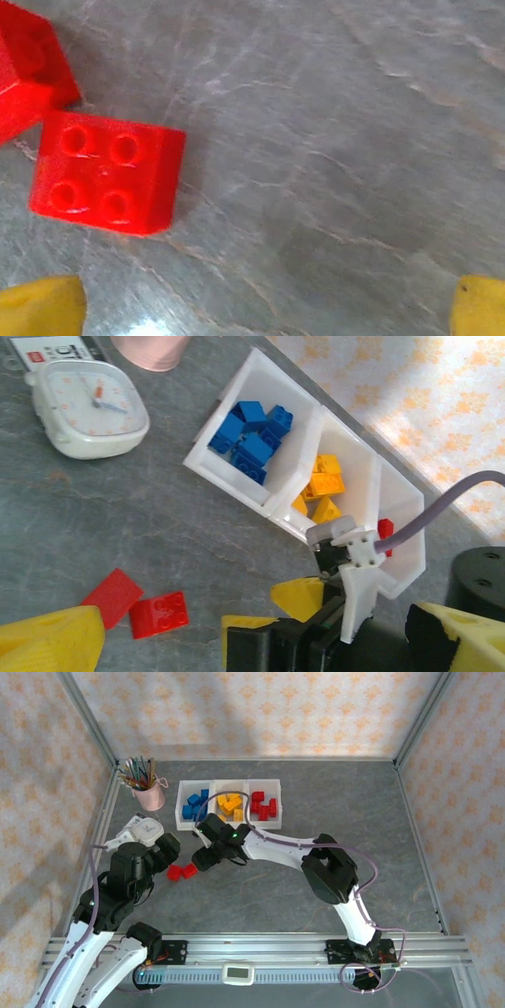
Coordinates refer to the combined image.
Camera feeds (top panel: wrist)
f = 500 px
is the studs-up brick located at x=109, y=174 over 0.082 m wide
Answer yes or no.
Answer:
no
